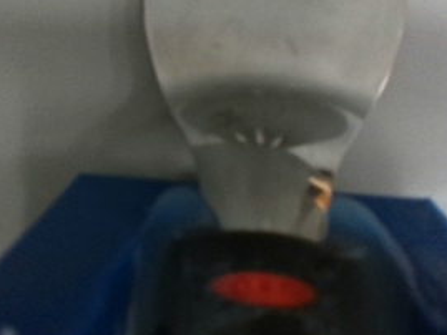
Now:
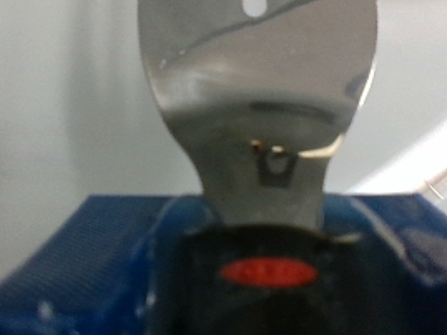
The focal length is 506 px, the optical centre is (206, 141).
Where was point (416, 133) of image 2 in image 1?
out of view
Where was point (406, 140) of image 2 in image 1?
out of view
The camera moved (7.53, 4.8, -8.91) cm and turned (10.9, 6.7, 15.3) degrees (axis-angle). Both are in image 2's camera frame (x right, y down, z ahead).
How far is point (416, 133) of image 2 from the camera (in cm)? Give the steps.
Match in image 1: out of view, so can't triangulate
Depth by eye ≈ 31.1 cm
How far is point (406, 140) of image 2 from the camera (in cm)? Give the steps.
Match in image 1: out of view, so can't triangulate
Depth by eye ≈ 31.6 cm
